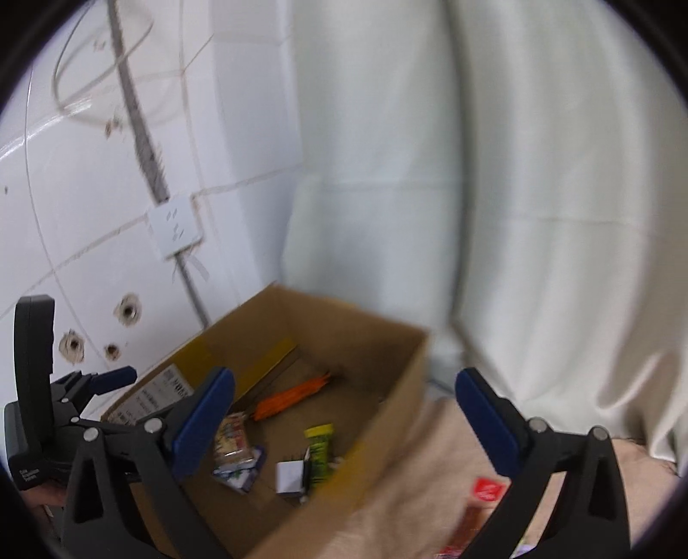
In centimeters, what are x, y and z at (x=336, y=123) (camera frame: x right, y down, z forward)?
(-0.8, -15.4, 20.5)

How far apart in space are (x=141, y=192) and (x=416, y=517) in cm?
58.6

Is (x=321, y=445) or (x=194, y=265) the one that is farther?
(x=194, y=265)

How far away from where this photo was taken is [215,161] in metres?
0.327

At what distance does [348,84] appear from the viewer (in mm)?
178

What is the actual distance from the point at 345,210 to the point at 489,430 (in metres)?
0.231

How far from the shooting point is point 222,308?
1.612 feet

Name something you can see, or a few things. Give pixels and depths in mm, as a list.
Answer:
- beige cloth [430, 473]: 263 mm
- black pen [308, 469]: 271 mm
- snack bar pack [232, 439]: 295 mm
- white curtain [473, 193]: 201 mm
- box [344, 327]: 338 mm
- red packet [486, 490]: 223 mm

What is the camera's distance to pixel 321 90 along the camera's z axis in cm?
19.0

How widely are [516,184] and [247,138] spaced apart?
33.7 cm

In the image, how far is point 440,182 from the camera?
8.46 inches

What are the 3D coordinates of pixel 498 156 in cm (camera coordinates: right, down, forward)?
(12.2, -11.0, 16.6)

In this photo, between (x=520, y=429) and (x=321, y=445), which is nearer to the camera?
(x=520, y=429)

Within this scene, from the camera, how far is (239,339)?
1.154ft

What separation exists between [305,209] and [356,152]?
100mm

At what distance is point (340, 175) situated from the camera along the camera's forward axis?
0.232 meters

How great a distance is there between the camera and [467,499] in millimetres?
222
